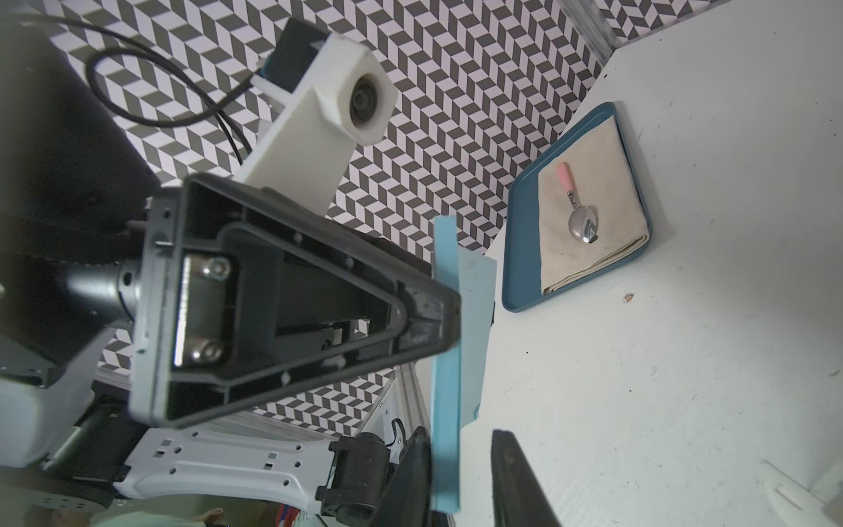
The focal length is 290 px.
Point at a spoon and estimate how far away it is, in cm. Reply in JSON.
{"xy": [584, 216], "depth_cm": 38.1}
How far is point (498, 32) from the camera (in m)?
0.513
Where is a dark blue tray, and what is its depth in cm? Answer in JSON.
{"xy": [522, 258], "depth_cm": 46.4}
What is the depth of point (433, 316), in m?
0.085
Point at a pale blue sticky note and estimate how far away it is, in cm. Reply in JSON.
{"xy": [443, 451], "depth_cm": 8.1}
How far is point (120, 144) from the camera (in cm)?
12.9
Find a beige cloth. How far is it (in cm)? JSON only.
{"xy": [595, 158], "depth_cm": 42.1}
